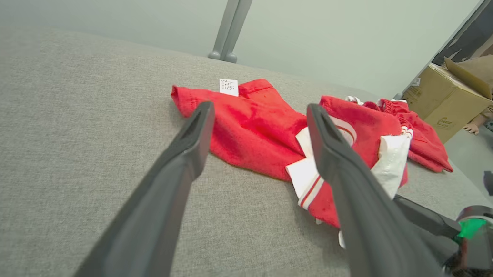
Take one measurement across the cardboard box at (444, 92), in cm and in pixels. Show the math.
True size ≈ 34.9 cm
Opposite edges: (423, 71), (471, 119)
Size in pixels = √((471 − 423)² + (119 − 71)²) = 68 px
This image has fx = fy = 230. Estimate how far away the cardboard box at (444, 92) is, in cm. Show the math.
Depth = focal length × true size / size in pixels = 230 × 34.9 / 68 = 118.0 cm
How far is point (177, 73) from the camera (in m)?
0.340
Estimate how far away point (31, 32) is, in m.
0.288
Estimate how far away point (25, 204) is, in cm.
15.4
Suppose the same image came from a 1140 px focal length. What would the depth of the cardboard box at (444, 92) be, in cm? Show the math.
Depth = focal length × true size / size in pixels = 1140 × 34.9 / 68 = 585.1 cm
